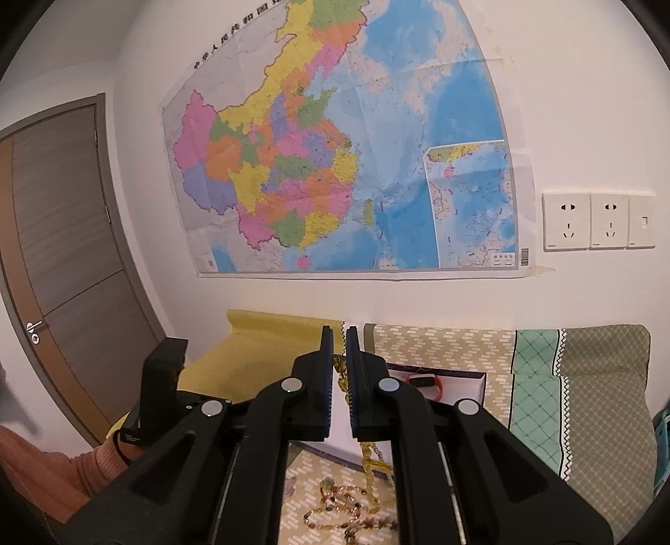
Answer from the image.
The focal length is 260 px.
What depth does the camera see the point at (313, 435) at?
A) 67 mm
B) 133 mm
A) 67 mm
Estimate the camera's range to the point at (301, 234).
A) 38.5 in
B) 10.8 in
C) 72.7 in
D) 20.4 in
D) 20.4 in
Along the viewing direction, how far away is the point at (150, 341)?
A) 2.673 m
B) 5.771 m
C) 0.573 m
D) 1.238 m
D) 1.238 m
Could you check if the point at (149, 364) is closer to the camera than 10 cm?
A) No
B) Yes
A) No
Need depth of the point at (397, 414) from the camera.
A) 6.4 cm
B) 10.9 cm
A) 6.4 cm
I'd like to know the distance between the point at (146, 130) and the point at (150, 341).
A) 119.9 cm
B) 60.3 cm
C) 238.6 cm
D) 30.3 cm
A) 119.9 cm
